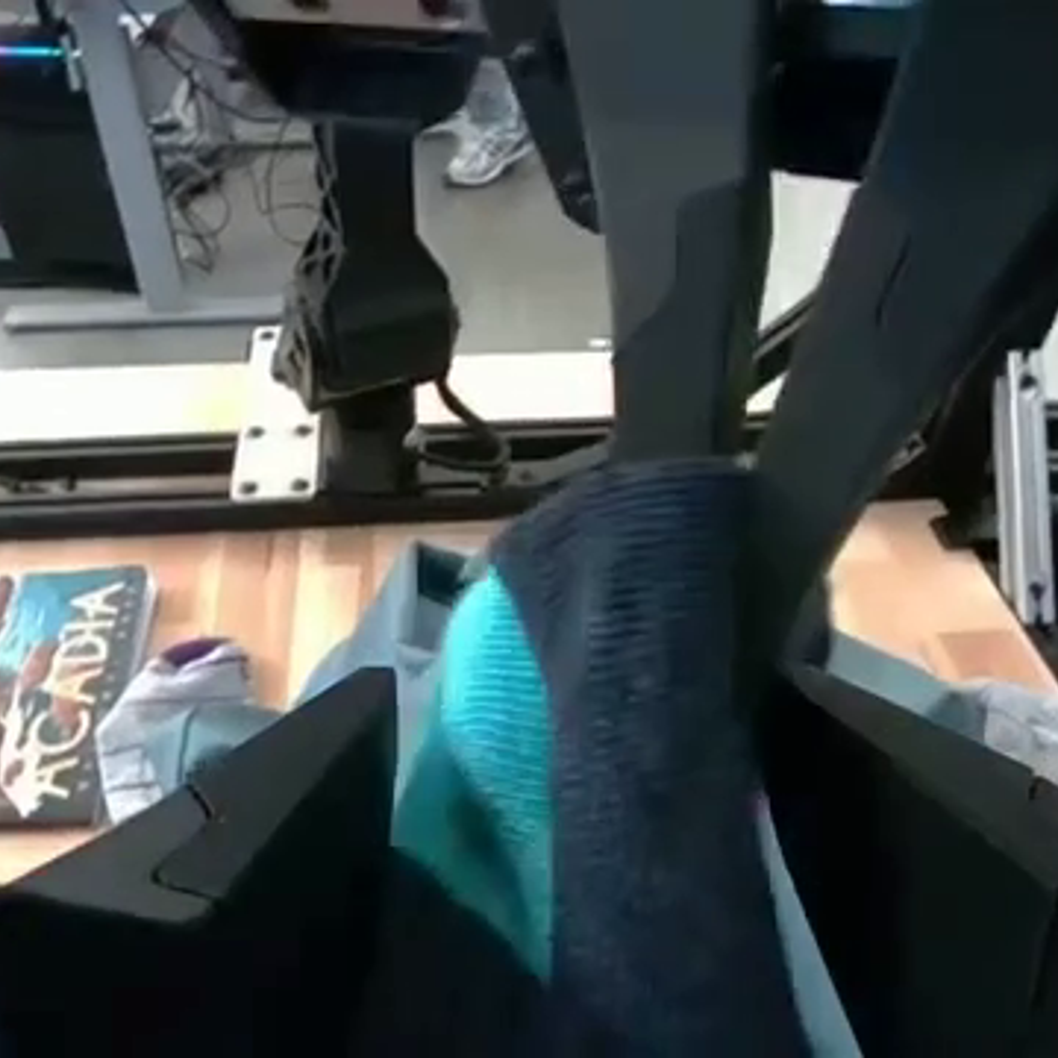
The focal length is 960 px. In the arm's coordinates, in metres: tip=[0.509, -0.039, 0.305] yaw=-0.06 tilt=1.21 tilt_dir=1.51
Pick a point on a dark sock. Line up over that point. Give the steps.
Dark sock: at (636, 706)
Where the gripper would land: (582, 702)
Offset right in the picture ≈ 0.003 m
Offset up in the picture ≈ -0.017 m
Picture right, in the arm's axes = (cos(yaw), sin(yaw)) = (cos(-0.06), sin(-0.06)) = (0.998, -0.060)
Picture up, in the arm's axes = (-sin(yaw), cos(yaw)) = (0.060, 0.998)
Move = offset right × picture right + offset up × picture up = 0.003 × (0.998, -0.060) + (-0.017) × (0.060, 0.998) = (0.002, -0.017) m
New position = tip + move = (0.509, -0.039) + (0.002, -0.017) = (0.511, -0.056) m
Distance to move = √(0.002² + (-0.017)²) = 0.017 m
Lined up before moving (within 0.02 m)? 0.017 < 0.02, so yes
